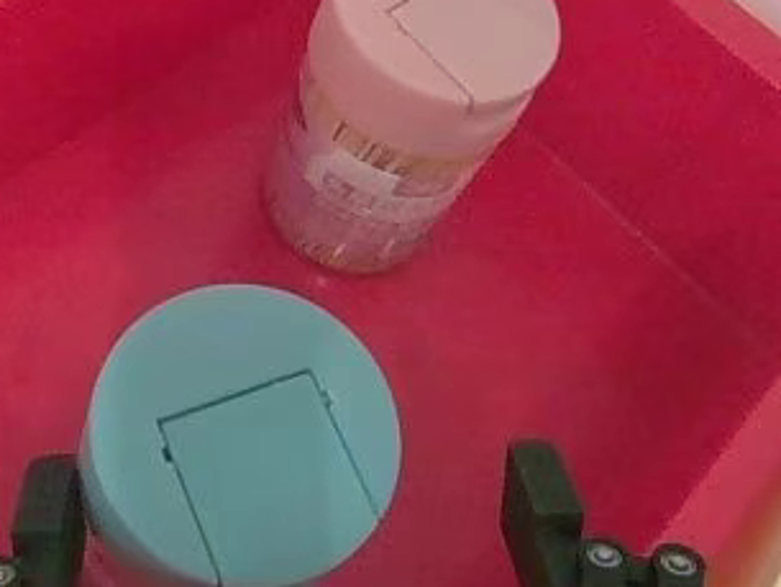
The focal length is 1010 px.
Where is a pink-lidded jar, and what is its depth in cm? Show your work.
Pixel: (434, 47)
Edges: (307, 51), (495, 145)
Apparent size = √((495 - 307)² + (145 - 51)²) = 210 px
Real size ≈ 4.3 cm
Distance = focal length · real size / apparent size = 1010 · 4.3 / 210 = 20.7 cm
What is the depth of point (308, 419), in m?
0.157
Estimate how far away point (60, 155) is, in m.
0.262
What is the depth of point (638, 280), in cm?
27.6
